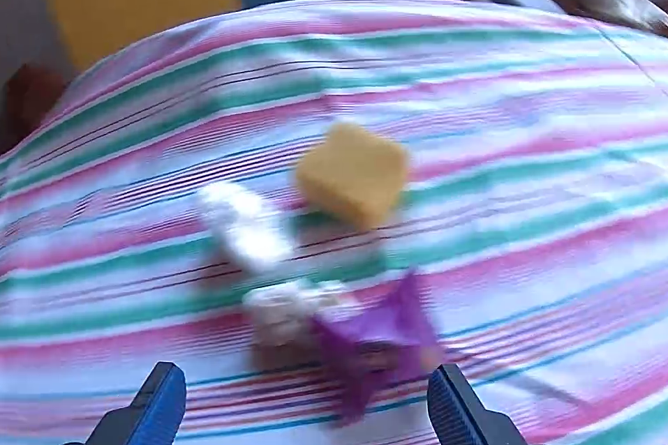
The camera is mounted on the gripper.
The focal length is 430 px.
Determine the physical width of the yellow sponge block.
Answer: 6.3 cm
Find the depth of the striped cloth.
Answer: 20.7 cm
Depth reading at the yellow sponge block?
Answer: 24.9 cm
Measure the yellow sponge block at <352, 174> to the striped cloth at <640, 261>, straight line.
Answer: 19.3 cm
